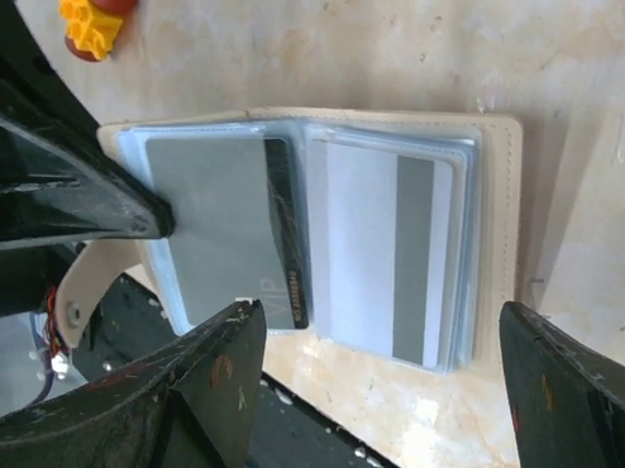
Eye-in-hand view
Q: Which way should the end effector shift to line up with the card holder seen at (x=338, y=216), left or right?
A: Left, I think.
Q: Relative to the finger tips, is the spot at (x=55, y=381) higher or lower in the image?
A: In the image, the spot at (x=55, y=381) appears lower than the finger tips.
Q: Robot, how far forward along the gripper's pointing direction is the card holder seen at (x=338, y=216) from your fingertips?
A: Around 2.2 in to go.
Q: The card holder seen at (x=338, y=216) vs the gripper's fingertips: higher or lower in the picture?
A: In the picture, the card holder seen at (x=338, y=216) appears higher than the gripper's fingertips.
